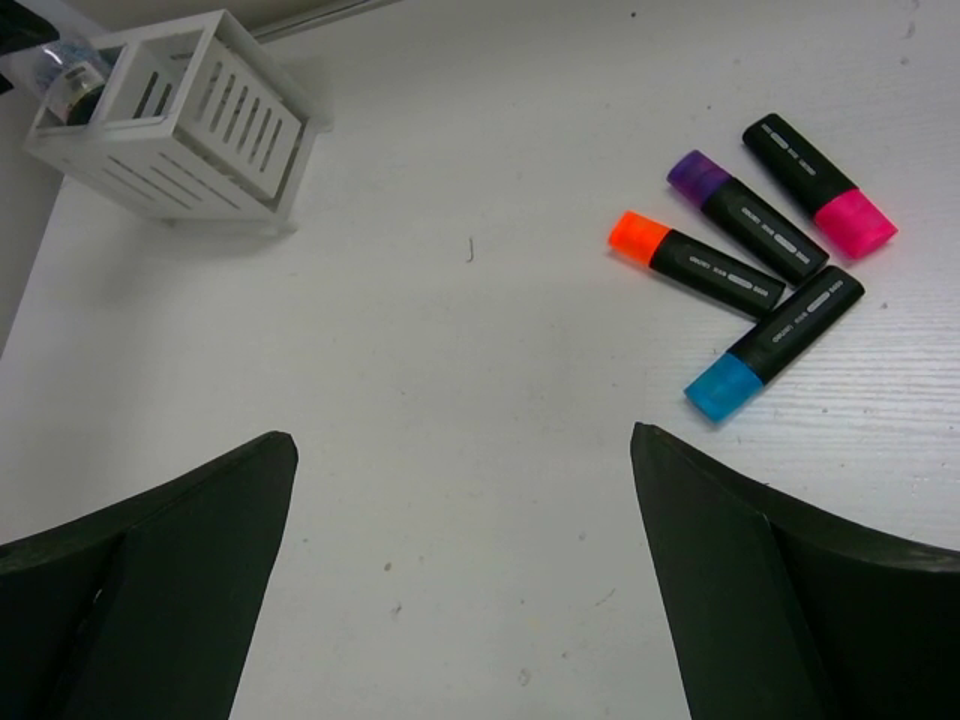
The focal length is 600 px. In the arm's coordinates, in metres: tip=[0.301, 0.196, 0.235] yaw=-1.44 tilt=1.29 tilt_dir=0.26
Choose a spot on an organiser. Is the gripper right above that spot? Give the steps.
Organiser: at (225, 114)
Going straight down, the gripper lands at: (631, 529)
Error right in the image ≈ -0.247 m
Error up in the image ≈ 0.301 m
Image right, in the arm's axes = (cos(yaw), sin(yaw)) = (cos(-1.44), sin(-1.44)) = (0.130, -0.991)
Image up, in the arm's axes = (-sin(yaw), cos(yaw)) = (0.991, 0.130)
Move = error right × image right + error up × image up = -0.247 × (0.130, -0.991) + 0.301 × (0.991, 0.130) = (0.266, 0.284) m
Goal = tip + move = (0.301, 0.196) + (0.266, 0.284) = (0.567, 0.480) m
Length of the move = √(0.266² + 0.284²) = 0.389 m
Lined up (within 0.02 m)? 0.389 ≥ 0.02, so no
